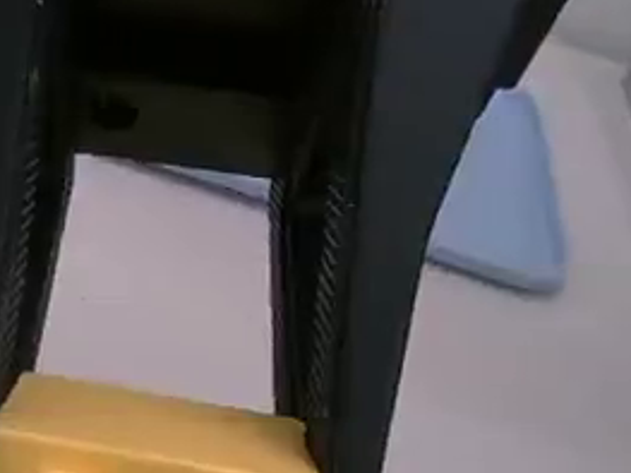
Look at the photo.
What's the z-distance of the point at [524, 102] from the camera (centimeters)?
About 77.9 cm from the camera.
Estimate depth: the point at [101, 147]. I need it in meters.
Roughly 0.150 m.
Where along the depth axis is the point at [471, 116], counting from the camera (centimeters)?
Estimated at 9.8 cm.
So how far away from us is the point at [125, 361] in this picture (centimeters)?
The camera is 40.3 cm from the point at [125, 361].
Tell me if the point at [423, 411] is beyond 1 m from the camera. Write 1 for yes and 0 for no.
0
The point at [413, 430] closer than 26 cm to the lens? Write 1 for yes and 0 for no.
0
